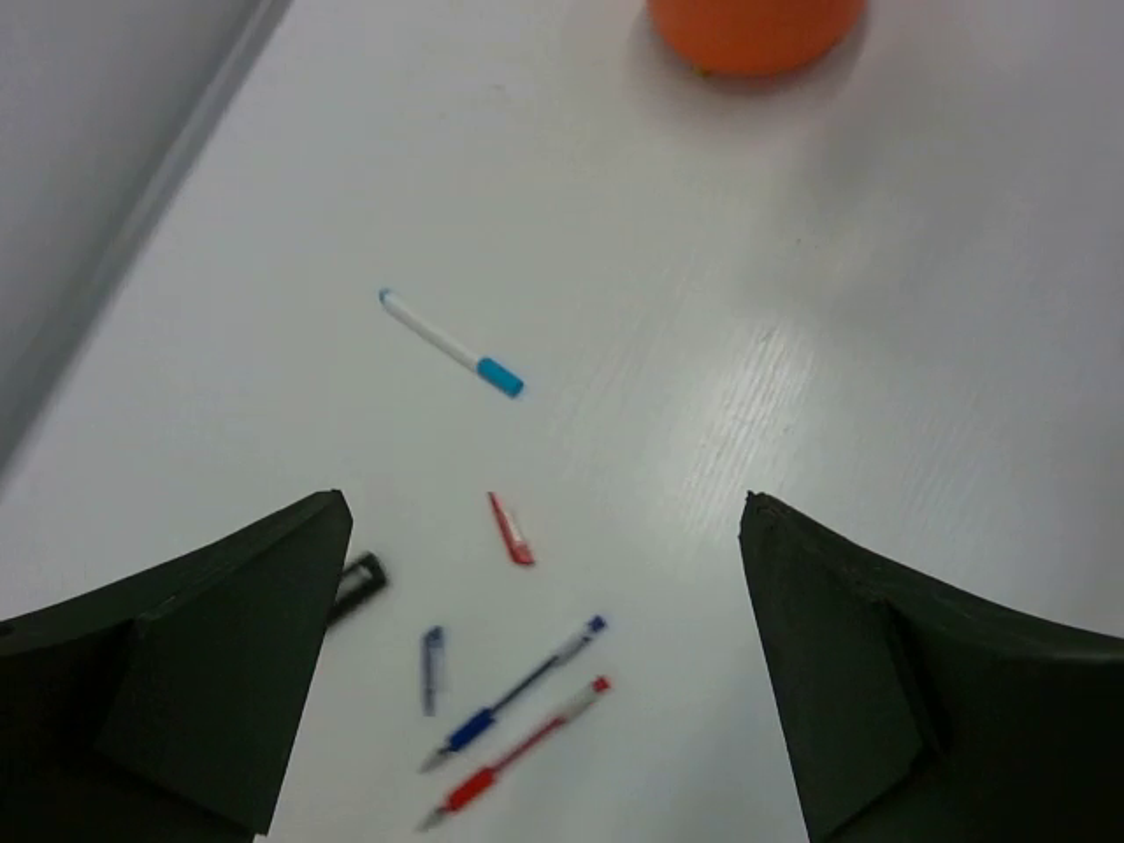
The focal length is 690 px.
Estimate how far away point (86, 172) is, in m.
0.539
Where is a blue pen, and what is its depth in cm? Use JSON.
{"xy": [482, 720], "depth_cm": 39.0}
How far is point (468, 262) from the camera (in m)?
0.468
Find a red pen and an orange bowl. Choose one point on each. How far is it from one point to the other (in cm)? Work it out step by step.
Red pen: at (485, 777), depth ≈ 38.4 cm
Orange bowl: at (727, 36), depth ≈ 40.8 cm
Offset in the image plane ≈ 45.3 cm
Depth offset = 40.8 - 38.4 = 2.4 cm
Straight-line distance = √(offset in the image plane² + depth offset²) = √(45.3² + 2.4²) = 45.4 cm
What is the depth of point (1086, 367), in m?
0.368
